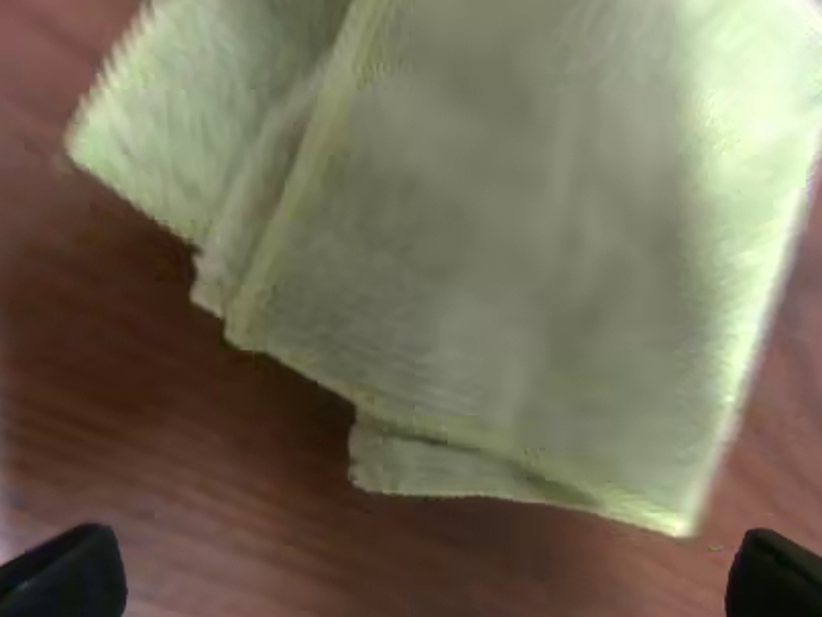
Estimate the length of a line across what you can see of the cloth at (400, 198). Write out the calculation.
True span ≈ 15.4 cm
Edges: (70, 150), (786, 255)
Apparent span = √((786 - 70)² + (255 - 150)²) = 724 px
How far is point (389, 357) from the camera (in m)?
0.12
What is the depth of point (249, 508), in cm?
14.1
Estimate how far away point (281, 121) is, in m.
0.12
